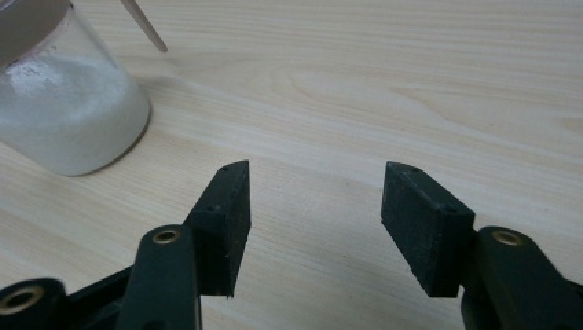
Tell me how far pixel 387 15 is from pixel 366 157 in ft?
0.425

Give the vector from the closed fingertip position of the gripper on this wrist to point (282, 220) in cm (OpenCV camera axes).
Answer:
(-1.3, 2.2, 3.9)

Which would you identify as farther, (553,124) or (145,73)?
(145,73)

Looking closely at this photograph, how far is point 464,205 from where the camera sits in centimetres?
7.2

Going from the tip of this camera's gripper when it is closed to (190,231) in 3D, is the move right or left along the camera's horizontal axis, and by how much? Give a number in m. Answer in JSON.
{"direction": "left", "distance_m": 0.032}

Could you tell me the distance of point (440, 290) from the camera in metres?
0.074

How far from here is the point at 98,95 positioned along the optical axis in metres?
0.163

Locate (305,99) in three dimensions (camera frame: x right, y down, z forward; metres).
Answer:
(0.010, -0.042, 0.193)

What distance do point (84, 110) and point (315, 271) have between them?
5.78 inches

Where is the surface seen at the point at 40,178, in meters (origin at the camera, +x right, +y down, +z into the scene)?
(-0.165, 0.009, 0.195)

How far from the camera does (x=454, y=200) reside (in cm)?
7.4

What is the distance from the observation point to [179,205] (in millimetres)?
166

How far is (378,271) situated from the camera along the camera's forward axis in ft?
0.430

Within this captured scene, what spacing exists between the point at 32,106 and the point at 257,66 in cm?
13.2

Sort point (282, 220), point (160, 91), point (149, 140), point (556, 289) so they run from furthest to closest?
point (160, 91) > point (149, 140) > point (282, 220) > point (556, 289)

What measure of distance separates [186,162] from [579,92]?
0.740 feet

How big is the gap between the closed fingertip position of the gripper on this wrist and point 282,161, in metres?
0.060

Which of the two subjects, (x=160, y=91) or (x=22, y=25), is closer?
(x=22, y=25)

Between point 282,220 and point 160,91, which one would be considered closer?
point 282,220

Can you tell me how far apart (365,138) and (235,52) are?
0.127 m

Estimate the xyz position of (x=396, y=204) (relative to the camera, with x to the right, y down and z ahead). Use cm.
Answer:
(3.2, 1.2, 9.0)

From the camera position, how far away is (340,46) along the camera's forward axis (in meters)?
0.215

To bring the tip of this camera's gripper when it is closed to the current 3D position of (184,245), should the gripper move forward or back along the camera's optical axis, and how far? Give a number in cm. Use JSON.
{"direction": "back", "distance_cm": 4.8}

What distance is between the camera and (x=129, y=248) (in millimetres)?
157

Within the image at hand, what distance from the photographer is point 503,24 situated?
0.200 meters

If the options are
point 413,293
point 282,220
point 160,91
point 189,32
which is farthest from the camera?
point 189,32

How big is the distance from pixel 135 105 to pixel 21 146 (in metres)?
0.062
